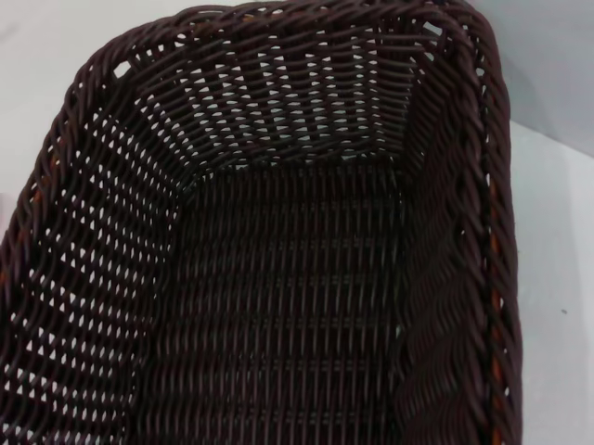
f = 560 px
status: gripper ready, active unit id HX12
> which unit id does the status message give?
HX12
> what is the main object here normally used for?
holding or storing things
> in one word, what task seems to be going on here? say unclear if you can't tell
unclear
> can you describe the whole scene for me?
a dark brown woven basket fills most of the view, seen from above and at an angle. it looks empty, and light shows through the gaps in its sides. the surface around it is white or pale grey.
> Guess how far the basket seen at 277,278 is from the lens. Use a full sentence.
The range from the camera to the basket seen at 277,278 is 12.8 in.
